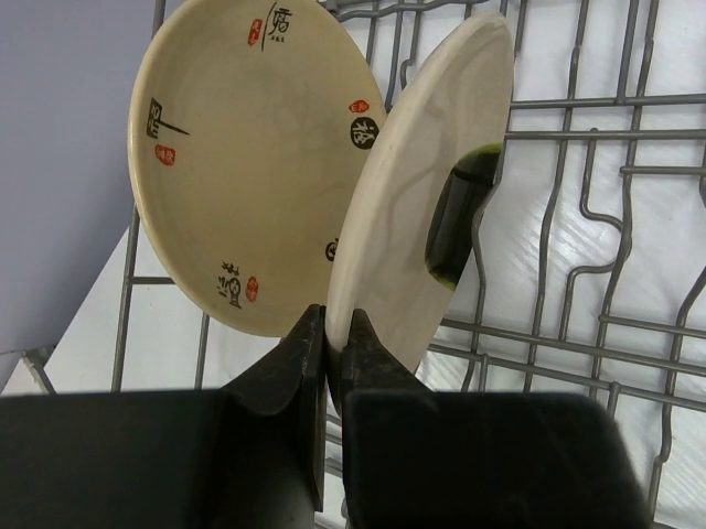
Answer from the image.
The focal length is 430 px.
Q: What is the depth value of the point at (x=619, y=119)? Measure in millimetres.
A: About 200 mm.
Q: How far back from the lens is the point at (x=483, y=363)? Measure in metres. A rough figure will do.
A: I'd say 0.22 m.
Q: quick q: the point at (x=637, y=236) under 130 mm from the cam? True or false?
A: False.
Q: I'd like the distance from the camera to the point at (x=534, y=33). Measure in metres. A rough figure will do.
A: Its depth is about 0.22 m.
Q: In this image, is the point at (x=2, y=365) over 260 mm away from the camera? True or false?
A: True.
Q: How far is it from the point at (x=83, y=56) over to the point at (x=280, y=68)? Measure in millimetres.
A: Roughly 164 mm.
